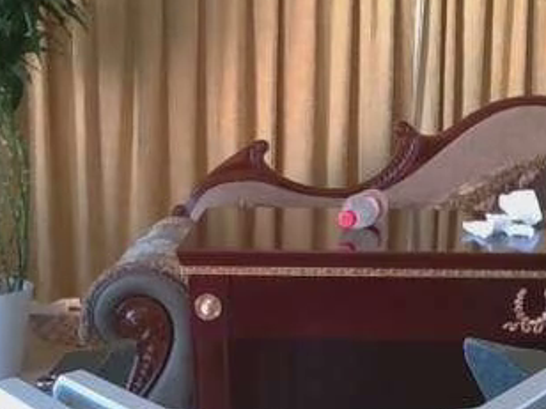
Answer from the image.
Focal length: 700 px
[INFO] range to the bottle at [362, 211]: 1.32 m
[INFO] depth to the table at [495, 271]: 1.16 m
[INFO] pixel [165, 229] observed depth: 2.45 m
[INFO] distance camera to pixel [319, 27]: 3.25 m
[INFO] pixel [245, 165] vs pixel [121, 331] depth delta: 0.87 m
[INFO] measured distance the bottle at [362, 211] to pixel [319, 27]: 2.10 m
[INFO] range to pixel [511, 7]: 3.25 m
